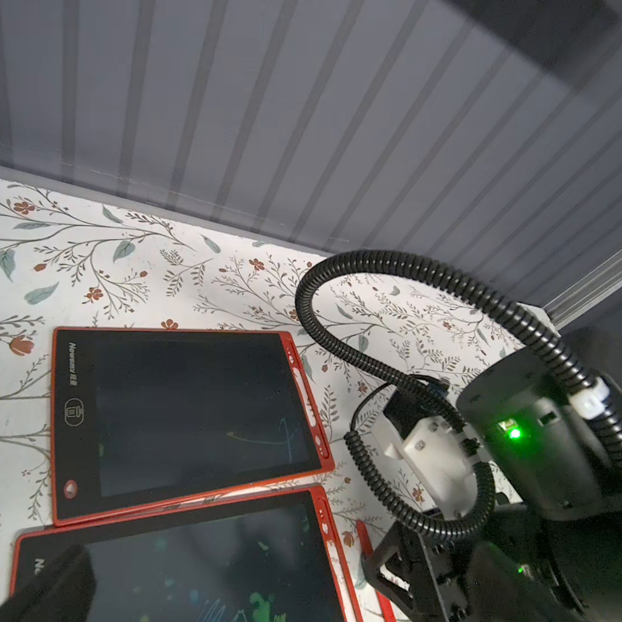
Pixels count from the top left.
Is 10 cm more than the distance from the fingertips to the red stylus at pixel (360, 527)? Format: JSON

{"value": false}

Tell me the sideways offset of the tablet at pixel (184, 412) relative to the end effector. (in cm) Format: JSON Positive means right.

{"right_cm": -7.7}

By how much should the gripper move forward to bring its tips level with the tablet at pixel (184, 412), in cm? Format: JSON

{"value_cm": 19.8}

